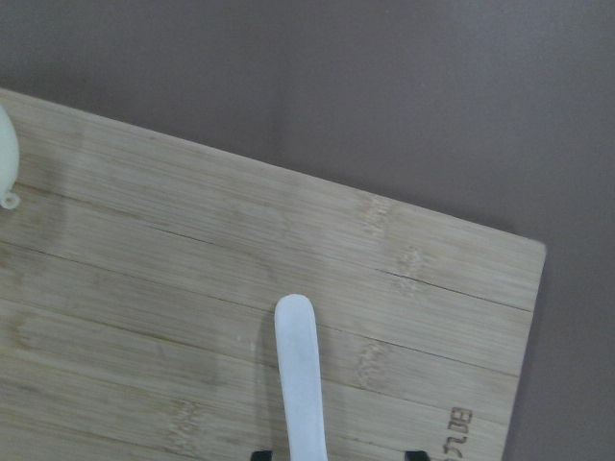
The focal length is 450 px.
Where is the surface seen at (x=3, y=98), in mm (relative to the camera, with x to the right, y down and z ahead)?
(-129, -57, 188)

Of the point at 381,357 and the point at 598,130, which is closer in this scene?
the point at 381,357

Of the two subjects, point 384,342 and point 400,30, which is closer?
point 384,342

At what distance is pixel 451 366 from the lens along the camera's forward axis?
20.2cm

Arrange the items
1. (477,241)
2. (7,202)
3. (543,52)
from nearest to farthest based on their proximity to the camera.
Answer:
(7,202) < (477,241) < (543,52)

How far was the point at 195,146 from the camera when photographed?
19.6 cm

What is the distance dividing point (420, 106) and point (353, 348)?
0.122 m

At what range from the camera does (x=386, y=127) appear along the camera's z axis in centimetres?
21.9

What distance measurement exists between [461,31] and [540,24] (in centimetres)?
4.4

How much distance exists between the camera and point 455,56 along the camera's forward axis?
225 millimetres

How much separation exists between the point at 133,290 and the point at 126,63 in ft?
0.339

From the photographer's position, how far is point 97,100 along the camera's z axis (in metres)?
0.202

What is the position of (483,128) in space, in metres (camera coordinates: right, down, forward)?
(0.088, -0.053, 0.225)

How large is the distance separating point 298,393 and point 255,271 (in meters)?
0.054

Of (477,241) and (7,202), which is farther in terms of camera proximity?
(477,241)

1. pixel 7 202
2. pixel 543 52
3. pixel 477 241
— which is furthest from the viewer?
pixel 543 52

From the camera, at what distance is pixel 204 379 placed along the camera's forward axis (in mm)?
190

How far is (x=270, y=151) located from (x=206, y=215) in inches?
1.74

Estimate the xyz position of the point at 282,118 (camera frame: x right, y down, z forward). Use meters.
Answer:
(-0.012, -0.054, 0.212)

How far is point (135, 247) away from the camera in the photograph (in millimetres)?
190

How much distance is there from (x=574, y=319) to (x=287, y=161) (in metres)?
0.164

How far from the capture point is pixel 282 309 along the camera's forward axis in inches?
7.33

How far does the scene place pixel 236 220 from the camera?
0.196 m
